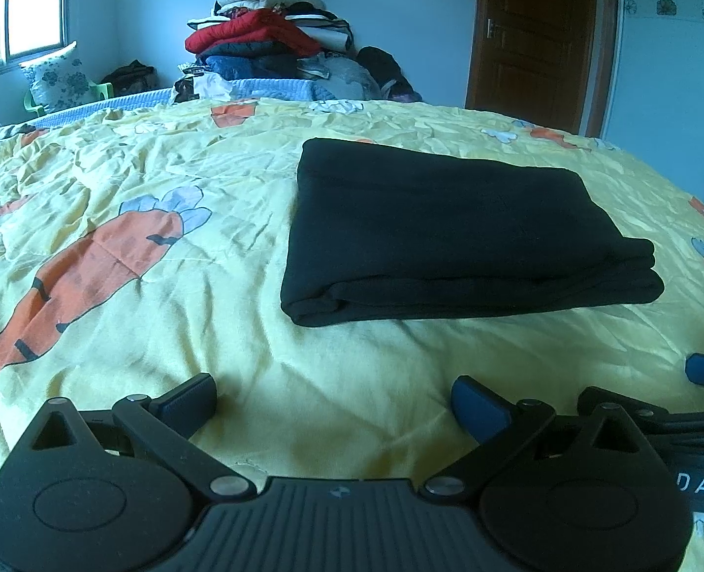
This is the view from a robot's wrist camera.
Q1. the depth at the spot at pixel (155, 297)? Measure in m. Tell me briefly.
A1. 0.187 m from the camera.

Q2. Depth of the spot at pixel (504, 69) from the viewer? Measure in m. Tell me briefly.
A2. Maybe 1.994 m.

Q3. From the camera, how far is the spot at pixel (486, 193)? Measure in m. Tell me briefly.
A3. About 0.263 m.

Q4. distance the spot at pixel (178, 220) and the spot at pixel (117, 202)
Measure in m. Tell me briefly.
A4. Around 0.084 m, point to point.

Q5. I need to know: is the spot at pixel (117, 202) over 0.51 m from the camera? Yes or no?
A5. no

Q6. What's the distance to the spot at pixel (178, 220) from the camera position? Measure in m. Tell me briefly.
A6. It's roughly 0.255 m from the lens.

